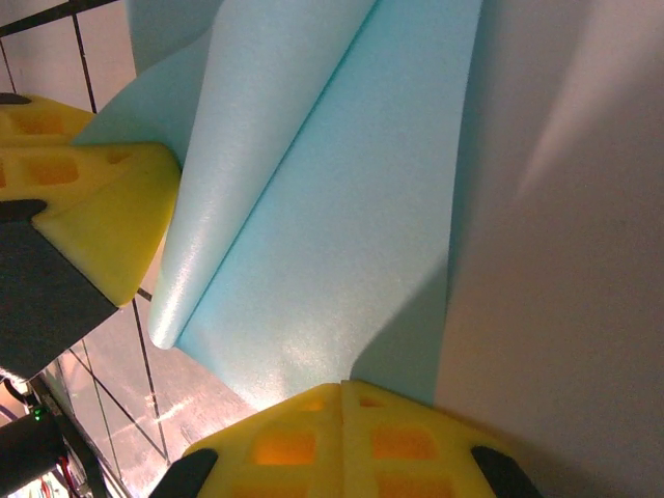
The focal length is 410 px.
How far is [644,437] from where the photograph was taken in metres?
0.054

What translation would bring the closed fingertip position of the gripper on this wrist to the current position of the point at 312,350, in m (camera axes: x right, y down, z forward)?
(-0.007, -0.012, 0.003)

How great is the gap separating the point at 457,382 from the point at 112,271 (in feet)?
0.261

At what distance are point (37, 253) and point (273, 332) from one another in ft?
0.177

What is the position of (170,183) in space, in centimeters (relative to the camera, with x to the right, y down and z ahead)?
(-4.2, -1.8, 10.7)

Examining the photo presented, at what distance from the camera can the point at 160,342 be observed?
14.0cm

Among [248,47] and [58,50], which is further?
[58,50]

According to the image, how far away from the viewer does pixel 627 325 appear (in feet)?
0.169

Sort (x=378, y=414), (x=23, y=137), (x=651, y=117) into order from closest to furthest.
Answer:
(x=651, y=117) < (x=378, y=414) < (x=23, y=137)

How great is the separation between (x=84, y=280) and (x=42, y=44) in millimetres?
126

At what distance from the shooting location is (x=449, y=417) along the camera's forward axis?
0.073m

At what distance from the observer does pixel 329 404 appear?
0.079 meters

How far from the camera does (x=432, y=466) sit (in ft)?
0.192

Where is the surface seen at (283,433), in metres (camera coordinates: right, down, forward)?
(-0.008, 0.031, 0.070)

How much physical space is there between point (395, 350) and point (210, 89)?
58 millimetres

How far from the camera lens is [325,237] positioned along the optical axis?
83 millimetres

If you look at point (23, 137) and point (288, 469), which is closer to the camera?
point (288, 469)

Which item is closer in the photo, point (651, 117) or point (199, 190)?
point (651, 117)

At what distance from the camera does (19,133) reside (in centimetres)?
9.7

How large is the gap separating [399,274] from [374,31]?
40mm

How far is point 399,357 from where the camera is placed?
7.9 cm

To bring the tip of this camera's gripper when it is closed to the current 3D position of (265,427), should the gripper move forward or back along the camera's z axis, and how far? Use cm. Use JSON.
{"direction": "back", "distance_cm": 2.2}

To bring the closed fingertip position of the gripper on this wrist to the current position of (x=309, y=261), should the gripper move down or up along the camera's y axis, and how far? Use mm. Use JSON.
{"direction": "up", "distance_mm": 33}

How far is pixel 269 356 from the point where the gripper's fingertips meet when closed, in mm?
26

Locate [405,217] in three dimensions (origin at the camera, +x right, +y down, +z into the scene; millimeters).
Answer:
(12, -6, 69)

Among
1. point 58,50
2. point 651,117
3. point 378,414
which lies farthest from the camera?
point 58,50
